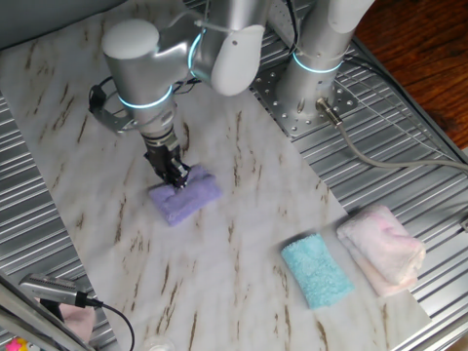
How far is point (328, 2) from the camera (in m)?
0.90
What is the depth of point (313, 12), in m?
0.97
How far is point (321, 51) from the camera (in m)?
1.02
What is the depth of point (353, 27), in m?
0.98
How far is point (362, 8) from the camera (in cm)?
92.1
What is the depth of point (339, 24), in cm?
94.6
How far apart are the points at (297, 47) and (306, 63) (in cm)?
4.5
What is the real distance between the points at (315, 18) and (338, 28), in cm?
5.6
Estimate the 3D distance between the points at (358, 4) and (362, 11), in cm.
3.5
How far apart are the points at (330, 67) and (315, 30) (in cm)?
11.7
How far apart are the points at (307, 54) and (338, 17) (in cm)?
14.0
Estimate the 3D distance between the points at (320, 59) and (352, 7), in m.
0.16
